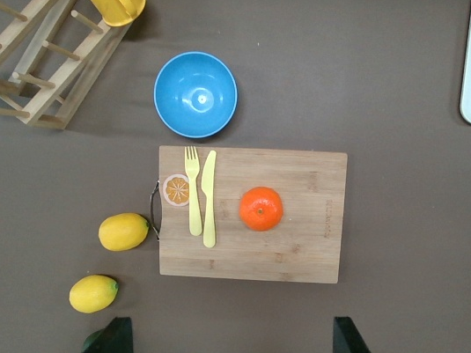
[INFO] distance from fingertips to the orange @ (261, 209) (inches): 15
